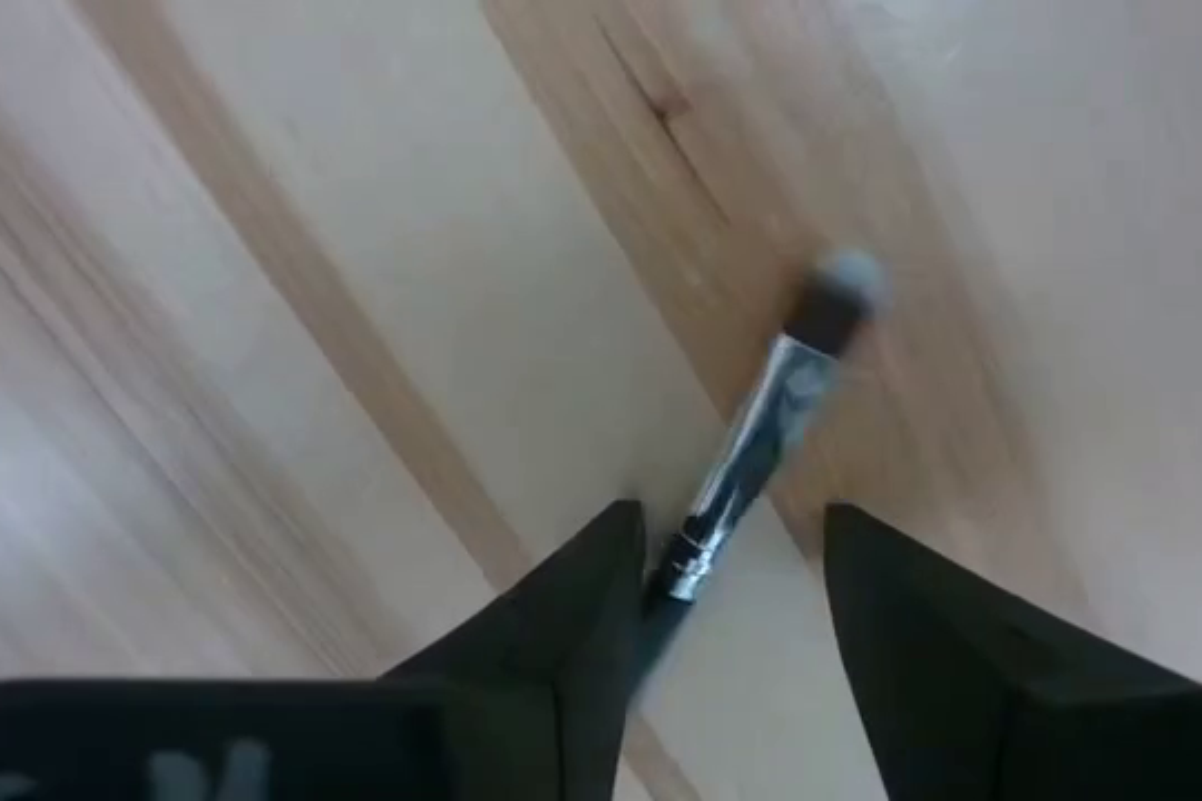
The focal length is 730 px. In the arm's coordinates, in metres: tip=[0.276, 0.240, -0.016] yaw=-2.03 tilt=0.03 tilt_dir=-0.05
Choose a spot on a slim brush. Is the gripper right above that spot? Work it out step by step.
Slim brush: at (762, 434)
Going straight down, the gripper lands at: (733, 527)
Offset right in the image ≈ 0.003 m
Offset up in the image ≈ 0.017 m
Image right, in the arm's axes = (cos(yaw), sin(yaw)) = (cos(-2.03), sin(-2.03)) = (-0.443, -0.896)
Image up, in the arm's axes = (-sin(yaw), cos(yaw)) = (0.896, -0.443)
Move = offset right * image right + offset up * image up = 0.003 * (-0.443, -0.896) + 0.017 * (0.896, -0.443) = (0.014, -0.010) m
Goal = tip + move = (0.276, 0.240) + (0.014, -0.010) = (0.290, 0.230) m
Distance to move = sqrt(0.014^2 + (-0.010)^2) = 0.017 m
Lined up (within 0.02 m)? 0.017 < 0.02, so yes
